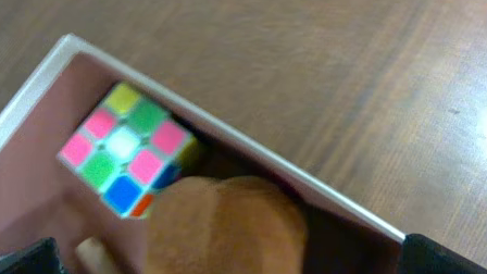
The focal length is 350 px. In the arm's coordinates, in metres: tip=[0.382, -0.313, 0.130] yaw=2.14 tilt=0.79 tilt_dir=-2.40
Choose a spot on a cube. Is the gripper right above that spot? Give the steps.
Cube: pixel (130, 150)
Where the gripper would land: (253, 252)
Gap right in the image ≈ -0.070 m
Gap up in the image ≈ 0.052 m
Image right, in the arm's axes = (cos(yaw), sin(yaw)) = (cos(2.14), sin(2.14)) = (-0.539, 0.842)
Image up, in the arm's axes = (-sin(yaw), cos(yaw)) = (-0.842, -0.539)
Move = gap right · image right + gap up · image up = -0.070 · (-0.539, 0.842) + 0.052 · (-0.842, -0.539) = (-0.006, -0.087) m
Goal = tip + move = (0.382, -0.313) + (-0.006, -0.087) = (0.376, -0.400) m
Distance to move = √((-0.006)² + (-0.087)²) = 0.087 m
Lined up (within 0.02 m)? 0.087 ≥ 0.02, so no
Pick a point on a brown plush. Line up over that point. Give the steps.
Brown plush: pixel (227, 225)
Where the gripper would land: (253, 252)
Gap right in the image ≈ -0.011 m
Gap up in the image ≈ 0.011 m
Image right, in the arm's axes = (cos(yaw), sin(yaw)) = (cos(2.14), sin(2.14)) = (-0.539, 0.842)
Image up, in the arm's axes = (-sin(yaw), cos(yaw)) = (-0.842, -0.539)
Move = gap right · image right + gap up · image up = -0.011 · (-0.539, 0.842) + 0.011 · (-0.842, -0.539) = (-0.003, -0.015) m
Goal = tip + move = (0.382, -0.313) + (-0.003, -0.015) = (0.379, -0.328) m
Distance to move = √((-0.003)² + (-0.015)²) = 0.015 m
Lined up to begin with (within 0.02 m)? 0.015 < 0.02, so yes
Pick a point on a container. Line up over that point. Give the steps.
Container: pixel (12, 199)
Where the gripper would land: (253, 252)
Gap right in the image ≈ -0.145 m
Gap up in the image ≈ 0.026 m
Image right, in the arm's axes = (cos(yaw), sin(yaw)) = (cos(2.14), sin(2.14)) = (-0.539, 0.842)
Image up, in the arm's axes = (-sin(yaw), cos(yaw)) = (-0.842, -0.539)
Move = gap right · image right + gap up · image up = -0.145 · (-0.539, 0.842) + 0.026 · (-0.842, -0.539) = (0.056, -0.136) m
Goal = tip + move = (0.382, -0.313) + (0.056, -0.136) = (0.438, -0.449) m
Distance to move = √(0.056² + (-0.136)²) = 0.147 m
Lined up to begin with (within 0.02 m)? 0.147 ≥ 0.02, so no
